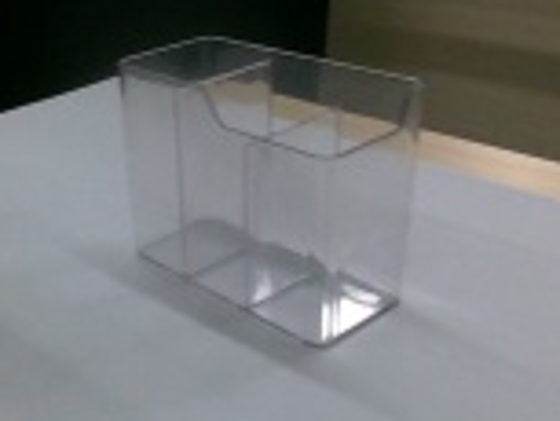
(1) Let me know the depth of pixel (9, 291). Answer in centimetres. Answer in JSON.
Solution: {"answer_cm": 37}
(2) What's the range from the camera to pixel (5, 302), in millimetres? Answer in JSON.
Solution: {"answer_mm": 364}
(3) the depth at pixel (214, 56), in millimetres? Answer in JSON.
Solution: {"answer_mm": 394}
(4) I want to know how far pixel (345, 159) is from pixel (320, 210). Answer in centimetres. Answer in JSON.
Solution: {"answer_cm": 2}
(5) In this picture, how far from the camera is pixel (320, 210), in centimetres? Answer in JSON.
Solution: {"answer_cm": 31}
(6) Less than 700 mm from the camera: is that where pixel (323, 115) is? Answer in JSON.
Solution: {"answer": true}
